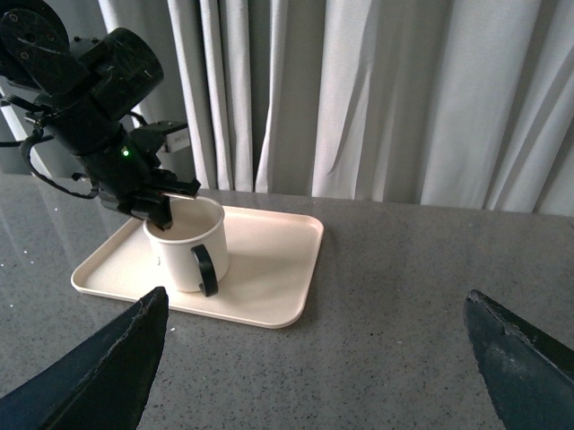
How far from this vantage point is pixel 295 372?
0.348m

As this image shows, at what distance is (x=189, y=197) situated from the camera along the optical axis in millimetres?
387

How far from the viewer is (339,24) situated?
461mm

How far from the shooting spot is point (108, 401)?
0.072 m

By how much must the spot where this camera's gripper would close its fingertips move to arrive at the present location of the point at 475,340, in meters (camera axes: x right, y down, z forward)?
(0.042, 0.010, -0.007)

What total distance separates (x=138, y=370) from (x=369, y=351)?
12.79 inches

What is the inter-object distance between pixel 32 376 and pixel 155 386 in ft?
0.412

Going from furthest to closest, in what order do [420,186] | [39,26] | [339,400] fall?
[420,186] → [339,400] → [39,26]

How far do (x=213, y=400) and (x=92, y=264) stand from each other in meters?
0.279

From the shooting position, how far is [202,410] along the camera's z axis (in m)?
0.317

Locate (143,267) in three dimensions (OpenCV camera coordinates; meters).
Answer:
(-0.196, 0.066, 0.487)

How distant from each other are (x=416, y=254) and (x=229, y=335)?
28.2cm

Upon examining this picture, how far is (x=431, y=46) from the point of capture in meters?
0.496

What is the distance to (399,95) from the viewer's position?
523 mm

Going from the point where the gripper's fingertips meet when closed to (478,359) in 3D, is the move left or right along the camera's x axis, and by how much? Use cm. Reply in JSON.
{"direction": "right", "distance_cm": 4.2}

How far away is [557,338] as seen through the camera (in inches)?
14.88

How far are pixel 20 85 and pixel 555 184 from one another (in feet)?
2.262

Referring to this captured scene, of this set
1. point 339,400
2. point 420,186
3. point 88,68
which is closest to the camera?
point 88,68

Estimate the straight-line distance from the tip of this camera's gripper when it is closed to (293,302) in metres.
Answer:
0.335

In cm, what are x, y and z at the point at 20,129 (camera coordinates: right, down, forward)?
(-51.3, -17.3, 67.8)

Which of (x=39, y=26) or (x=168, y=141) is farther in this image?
(x=168, y=141)

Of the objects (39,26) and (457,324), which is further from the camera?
(457,324)

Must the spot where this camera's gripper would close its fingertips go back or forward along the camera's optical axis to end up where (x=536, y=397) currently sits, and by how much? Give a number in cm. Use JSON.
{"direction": "back", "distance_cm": 2.7}

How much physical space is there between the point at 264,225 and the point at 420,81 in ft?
1.047

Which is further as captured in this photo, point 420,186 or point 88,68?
point 420,186

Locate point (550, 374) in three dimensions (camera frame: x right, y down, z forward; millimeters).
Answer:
(52, 31, 70)

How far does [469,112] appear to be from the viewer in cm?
50.4
